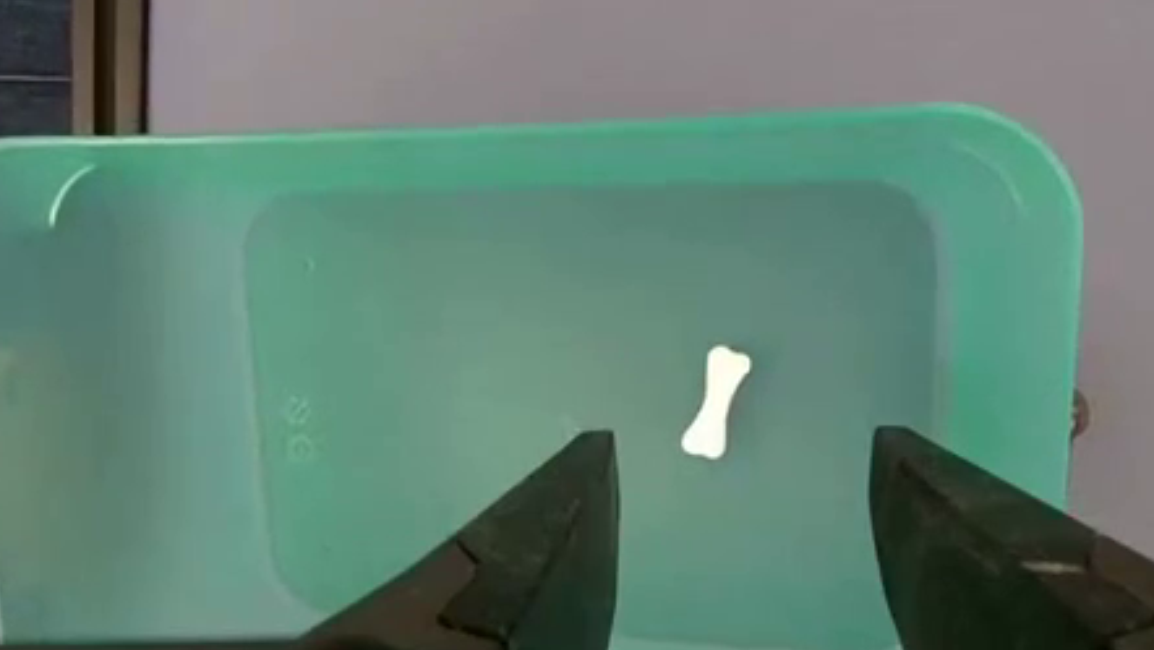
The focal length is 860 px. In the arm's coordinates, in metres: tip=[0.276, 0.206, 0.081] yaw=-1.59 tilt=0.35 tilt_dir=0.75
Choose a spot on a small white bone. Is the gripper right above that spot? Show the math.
Small white bone: at (727, 364)
Where the gripper would land: (799, 385)
Error right in the picture ≈ -0.016 m
Error up in the picture ≈ 0.004 m
Picture right, in the arm's axes = (cos(yaw), sin(yaw)) = (cos(-1.59), sin(-1.59)) = (-0.019, -1.000)
Picture up, in the arm's axes = (-sin(yaw), cos(yaw)) = (1.000, -0.019)
Move = error right * picture right + error up * picture up = -0.016 * (-0.019, -1.000) + 0.004 * (1.000, -0.019) = (0.004, 0.016) m
Goal = tip + move = (0.276, 0.206) + (0.004, 0.016) = (0.280, 0.222) m
Length of the move = sqrt(0.004^2 + 0.016^2) = 0.016 m
Lined up (within 0.02 m)? 0.016 < 0.02, so yes
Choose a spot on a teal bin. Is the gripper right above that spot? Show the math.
Teal bin: at (296, 327)
Where the gripper would land: (799, 385)
Error right in the picture ≈ -0.124 m
Error up in the picture ≈ 0.011 m
Picture right, in the arm's axes = (cos(yaw), sin(yaw)) = (cos(-1.59), sin(-1.59)) = (-0.019, -1.000)
Picture up, in the arm's axes = (-sin(yaw), cos(yaw)) = (1.000, -0.019)
Move = error right * picture right + error up * picture up = -0.124 * (-0.019, -1.000) + 0.011 * (1.000, -0.019) = (0.013, 0.124) m
Goal = tip + move = (0.276, 0.206) + (0.013, 0.124) = (0.289, 0.330) m
Length of the move = sqrt(0.013^2 + 0.124^2) = 0.125 m
Lined up (within 0.02 m)? 0.125 >= 0.02, so no
